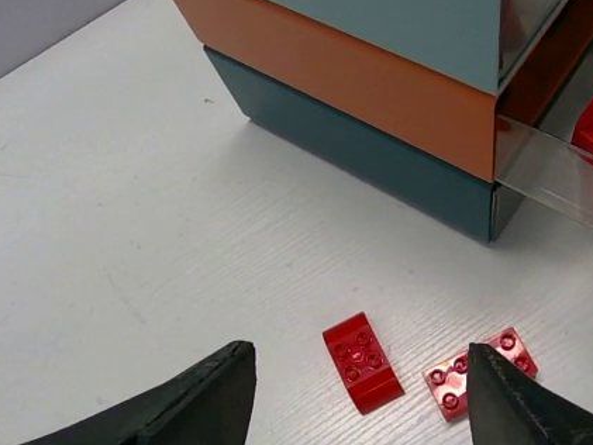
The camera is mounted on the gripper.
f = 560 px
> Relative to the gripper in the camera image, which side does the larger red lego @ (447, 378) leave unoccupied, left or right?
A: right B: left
B
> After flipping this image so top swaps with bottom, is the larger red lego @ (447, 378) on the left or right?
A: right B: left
A
